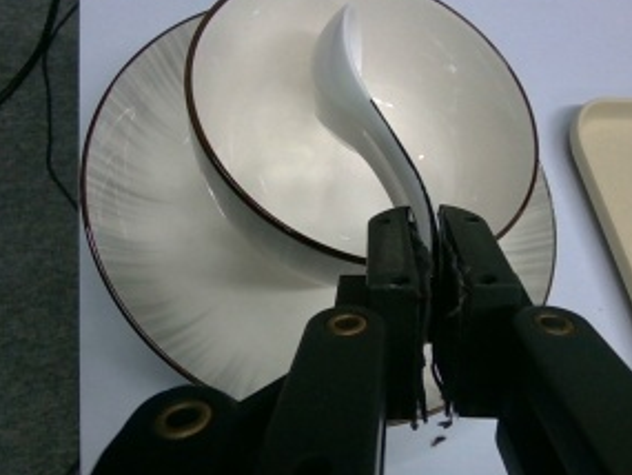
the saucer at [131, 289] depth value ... 16.6 cm
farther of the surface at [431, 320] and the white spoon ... the white spoon
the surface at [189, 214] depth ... 18.8 cm
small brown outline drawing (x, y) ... not in frame
